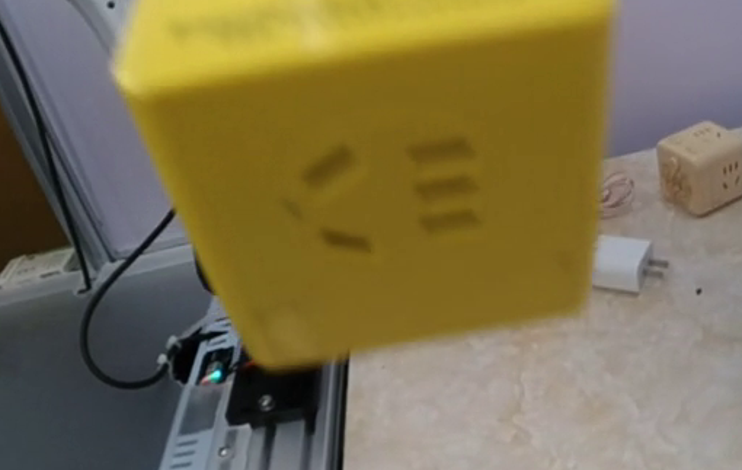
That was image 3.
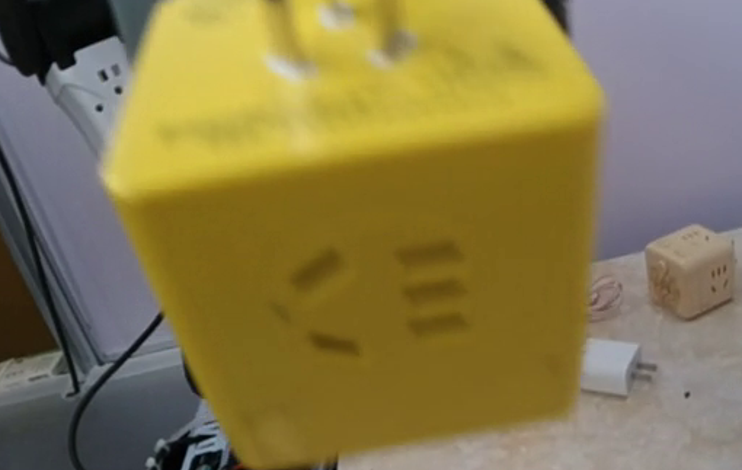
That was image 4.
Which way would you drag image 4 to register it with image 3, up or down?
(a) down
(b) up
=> (b) up
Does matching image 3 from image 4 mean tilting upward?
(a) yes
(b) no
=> (b) no
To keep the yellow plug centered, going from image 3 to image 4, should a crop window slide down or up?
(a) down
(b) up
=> (a) down
